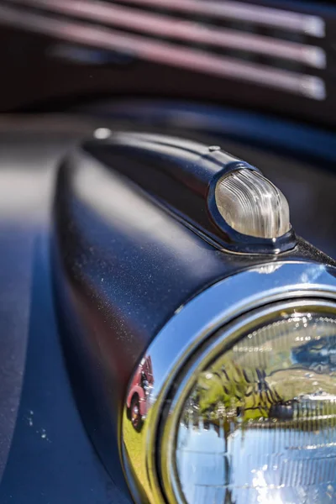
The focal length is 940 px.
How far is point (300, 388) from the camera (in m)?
0.577
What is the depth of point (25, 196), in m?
0.798
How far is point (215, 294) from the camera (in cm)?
57.1
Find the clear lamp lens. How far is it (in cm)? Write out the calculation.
Location: (252, 204)
Endpoints: (220, 180), (288, 230)
Size in pixels = √((288 − 220)² + (230 − 180)²) = 84 px
Real size ≈ 5.6 cm
Depth = focal length × real size / size in pixels = 940 × 5.6 / 84 = 62.7 cm
